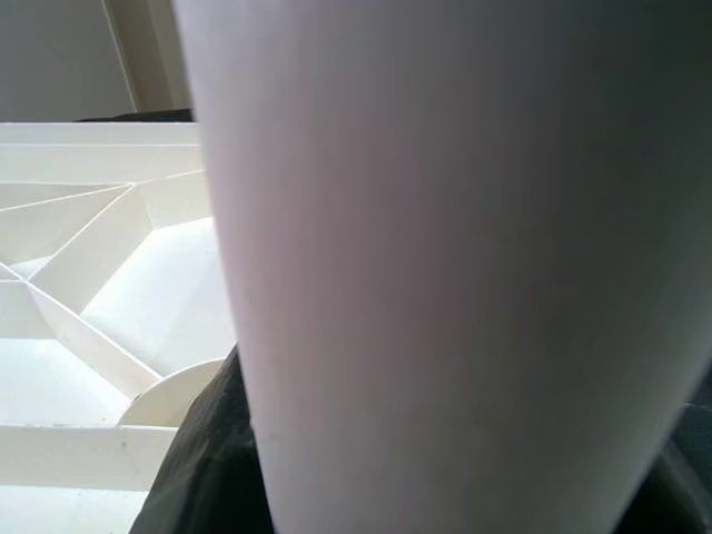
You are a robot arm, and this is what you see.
Query: distance from camera to the surface at (378,200)?
Result: 4.7 cm.
Query: The surface at (484,307) is how far from the surface at (275,157)?
Result: 2.9 cm.
Query: Can you tell how far the surface at (275,157) is from the camera?
Result: 5.1 cm.
Query: Give an estimate of the distance between the surface at (528,109) and the surface at (378,200).
Result: 1.7 cm.
Query: Camera-to-surface at (265,112) range?
Result: 5.0 cm.
